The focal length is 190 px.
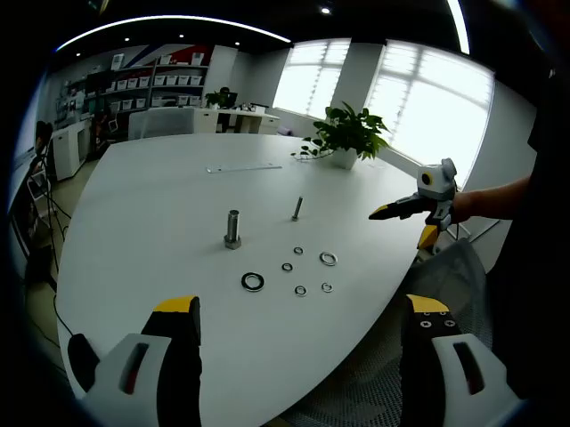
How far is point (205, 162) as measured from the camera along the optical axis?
596 mm

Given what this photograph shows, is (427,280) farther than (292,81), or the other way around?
(292,81)

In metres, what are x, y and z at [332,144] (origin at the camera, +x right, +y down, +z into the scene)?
(0.187, -0.371, 0.892)

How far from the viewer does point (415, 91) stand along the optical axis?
5.947ft

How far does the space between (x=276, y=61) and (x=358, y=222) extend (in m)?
4.731

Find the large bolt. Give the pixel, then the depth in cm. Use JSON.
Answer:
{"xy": [232, 230], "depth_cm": 29.4}

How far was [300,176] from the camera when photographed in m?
0.680

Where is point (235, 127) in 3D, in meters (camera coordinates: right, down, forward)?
(-1.123, -1.685, 3.108)

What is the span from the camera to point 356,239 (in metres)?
0.422

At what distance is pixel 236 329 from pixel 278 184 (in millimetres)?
446

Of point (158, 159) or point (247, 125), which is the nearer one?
point (158, 159)

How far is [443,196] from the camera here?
0.879 feet

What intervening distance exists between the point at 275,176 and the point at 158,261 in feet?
1.521

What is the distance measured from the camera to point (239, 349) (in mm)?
173

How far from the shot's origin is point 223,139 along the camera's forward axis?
3.042 feet

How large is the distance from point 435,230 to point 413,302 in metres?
0.230

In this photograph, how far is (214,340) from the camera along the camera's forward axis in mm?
173

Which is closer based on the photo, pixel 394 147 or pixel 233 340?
pixel 233 340
